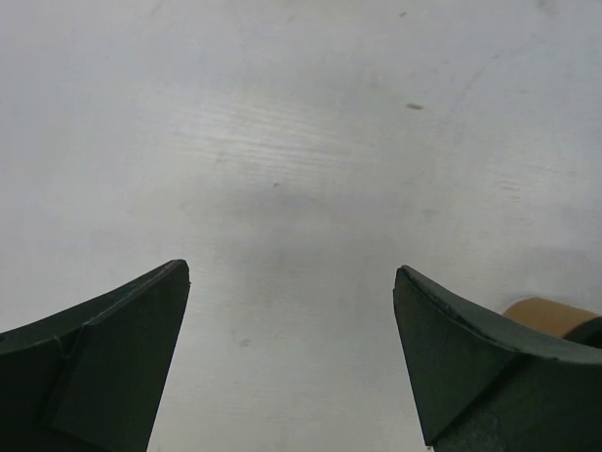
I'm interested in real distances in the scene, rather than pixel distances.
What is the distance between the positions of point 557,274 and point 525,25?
206 mm

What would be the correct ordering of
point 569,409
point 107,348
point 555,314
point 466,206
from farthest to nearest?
1. point 466,206
2. point 555,314
3. point 107,348
4. point 569,409

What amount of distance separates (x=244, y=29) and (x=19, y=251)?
9.45 inches

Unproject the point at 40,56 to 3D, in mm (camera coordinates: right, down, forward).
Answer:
(-189, -123, 276)

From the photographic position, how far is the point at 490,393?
2.80 inches

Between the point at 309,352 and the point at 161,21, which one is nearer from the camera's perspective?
the point at 161,21

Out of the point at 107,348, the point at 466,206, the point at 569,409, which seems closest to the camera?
the point at 569,409

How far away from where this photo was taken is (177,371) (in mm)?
313

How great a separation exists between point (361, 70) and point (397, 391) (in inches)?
10.53

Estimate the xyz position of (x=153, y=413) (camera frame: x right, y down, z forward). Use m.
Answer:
(-0.046, 0.058, 0.118)

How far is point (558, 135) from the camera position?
0.310m

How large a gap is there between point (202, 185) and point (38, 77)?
14.0 cm

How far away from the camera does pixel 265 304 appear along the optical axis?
31.1 cm

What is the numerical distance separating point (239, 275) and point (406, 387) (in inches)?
6.83

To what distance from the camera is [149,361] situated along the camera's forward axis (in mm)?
113

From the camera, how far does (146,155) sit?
29.0 cm

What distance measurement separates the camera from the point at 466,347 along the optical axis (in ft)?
0.268

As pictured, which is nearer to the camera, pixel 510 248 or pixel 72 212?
pixel 72 212

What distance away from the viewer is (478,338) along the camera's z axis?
7.8 cm

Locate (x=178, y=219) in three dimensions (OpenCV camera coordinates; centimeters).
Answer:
(-9.5, -0.5, 29.7)

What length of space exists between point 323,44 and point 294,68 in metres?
0.029

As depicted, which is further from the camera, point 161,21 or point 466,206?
point 466,206

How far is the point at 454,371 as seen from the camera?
0.088m
